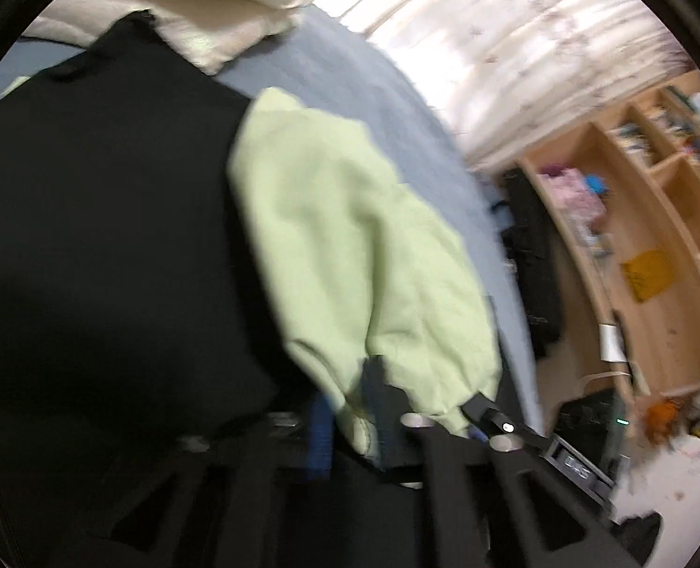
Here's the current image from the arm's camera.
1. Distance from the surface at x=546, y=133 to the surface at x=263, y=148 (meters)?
1.516 m
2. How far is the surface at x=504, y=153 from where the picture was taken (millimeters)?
1165 mm
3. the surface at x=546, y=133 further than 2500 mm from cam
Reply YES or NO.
NO
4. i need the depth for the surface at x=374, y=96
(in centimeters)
45.3 cm
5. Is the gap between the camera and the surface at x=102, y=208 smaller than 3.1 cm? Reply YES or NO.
NO
